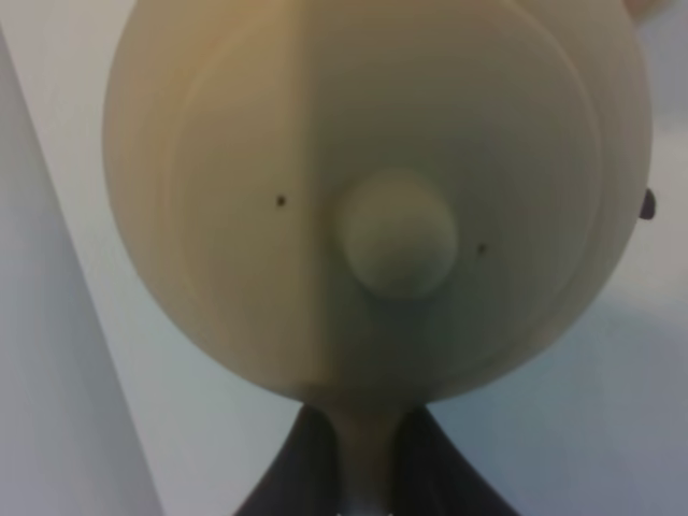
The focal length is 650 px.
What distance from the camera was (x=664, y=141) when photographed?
0.542ft

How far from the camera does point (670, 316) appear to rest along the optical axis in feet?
0.587

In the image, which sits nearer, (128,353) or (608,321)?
(608,321)

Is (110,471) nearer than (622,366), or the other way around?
(622,366)

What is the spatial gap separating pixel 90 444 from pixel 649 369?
0.701ft

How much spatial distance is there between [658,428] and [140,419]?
0.663 ft

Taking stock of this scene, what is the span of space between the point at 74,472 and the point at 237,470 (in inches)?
2.60

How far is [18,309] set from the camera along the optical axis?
277 millimetres

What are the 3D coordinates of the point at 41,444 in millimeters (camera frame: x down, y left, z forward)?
(77, 122, 267)

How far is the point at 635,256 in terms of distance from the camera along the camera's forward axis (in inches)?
7.03

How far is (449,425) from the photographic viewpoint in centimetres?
23.8

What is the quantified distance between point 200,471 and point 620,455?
167 millimetres

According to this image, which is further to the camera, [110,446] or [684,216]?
[110,446]

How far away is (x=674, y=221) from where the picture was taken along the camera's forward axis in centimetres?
17.1

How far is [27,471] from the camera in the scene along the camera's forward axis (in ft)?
0.863

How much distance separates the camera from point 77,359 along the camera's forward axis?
272 millimetres

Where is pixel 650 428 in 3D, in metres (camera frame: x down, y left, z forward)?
(0.051, -0.091, 0.194)
